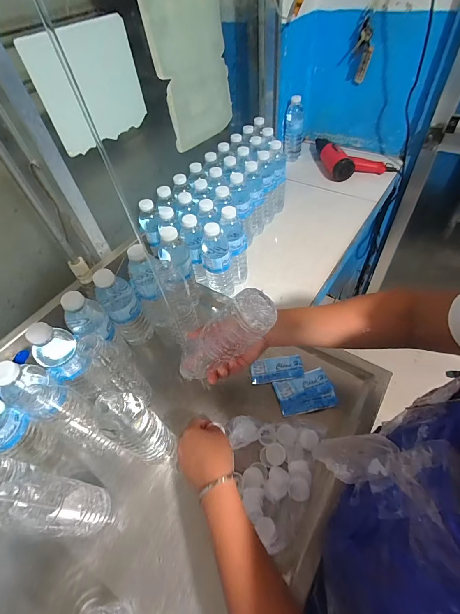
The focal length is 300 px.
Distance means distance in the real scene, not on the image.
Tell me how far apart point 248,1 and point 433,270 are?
67.61 inches

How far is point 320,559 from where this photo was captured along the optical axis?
41.0cm

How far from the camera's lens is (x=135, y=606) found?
0.399 m

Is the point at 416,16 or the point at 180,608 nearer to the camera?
the point at 180,608

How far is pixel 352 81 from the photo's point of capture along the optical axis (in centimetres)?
98.2

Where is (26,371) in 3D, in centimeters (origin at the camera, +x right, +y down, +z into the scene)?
(-29.1, 9.3, 43.6)

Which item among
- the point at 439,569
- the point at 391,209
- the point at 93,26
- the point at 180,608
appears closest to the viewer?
the point at 439,569

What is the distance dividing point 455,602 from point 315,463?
11.80 inches

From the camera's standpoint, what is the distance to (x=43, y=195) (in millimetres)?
570

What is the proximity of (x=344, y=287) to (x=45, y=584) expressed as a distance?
1.616m

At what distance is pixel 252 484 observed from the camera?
44.8 cm

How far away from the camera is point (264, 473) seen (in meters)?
0.462

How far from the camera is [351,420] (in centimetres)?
53.0

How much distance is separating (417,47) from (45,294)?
3.955ft

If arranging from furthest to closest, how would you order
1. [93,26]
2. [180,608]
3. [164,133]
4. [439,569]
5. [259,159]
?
1. [164,133]
2. [259,159]
3. [93,26]
4. [180,608]
5. [439,569]

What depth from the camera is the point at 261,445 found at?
50.2cm

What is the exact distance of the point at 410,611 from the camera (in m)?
0.204

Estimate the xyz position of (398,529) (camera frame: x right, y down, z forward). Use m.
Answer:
(0.138, 0.180, 0.239)

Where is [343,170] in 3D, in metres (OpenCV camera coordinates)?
(0.370, -0.442, 0.961)

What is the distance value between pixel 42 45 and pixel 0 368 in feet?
1.549

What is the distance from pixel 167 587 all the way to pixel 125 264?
0.480 m

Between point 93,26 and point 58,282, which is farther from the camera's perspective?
point 58,282

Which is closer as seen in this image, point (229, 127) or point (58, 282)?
point (58, 282)
